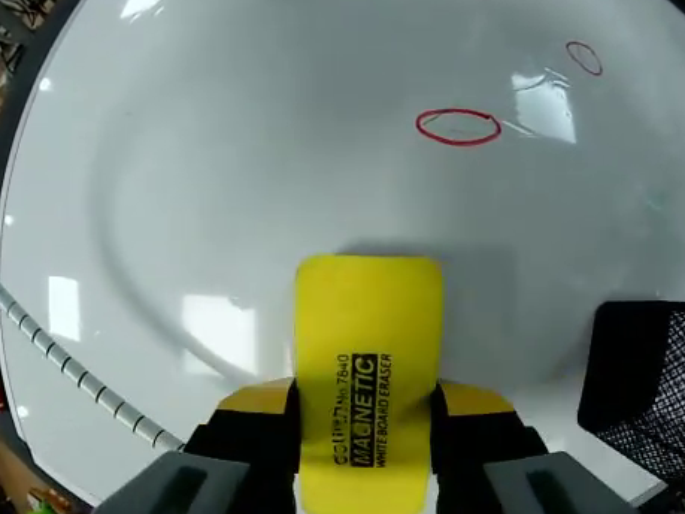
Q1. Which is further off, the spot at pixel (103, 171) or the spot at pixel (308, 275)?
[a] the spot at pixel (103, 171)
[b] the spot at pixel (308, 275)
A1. [a]

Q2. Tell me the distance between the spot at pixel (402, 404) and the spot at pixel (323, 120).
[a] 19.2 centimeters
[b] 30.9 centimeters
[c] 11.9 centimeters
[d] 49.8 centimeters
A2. [c]

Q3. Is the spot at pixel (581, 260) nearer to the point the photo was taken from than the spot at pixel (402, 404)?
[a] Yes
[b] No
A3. [b]

